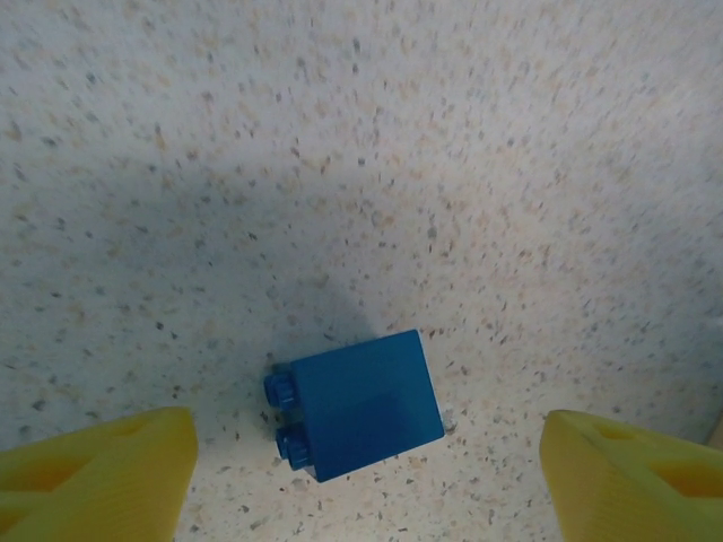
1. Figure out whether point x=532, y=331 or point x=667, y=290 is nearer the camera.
point x=532, y=331
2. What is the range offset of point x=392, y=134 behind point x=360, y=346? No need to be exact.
5cm more distance.
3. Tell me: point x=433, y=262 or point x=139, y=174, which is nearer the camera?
Going with point x=139, y=174.
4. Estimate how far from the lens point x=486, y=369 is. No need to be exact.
17cm, roughly.
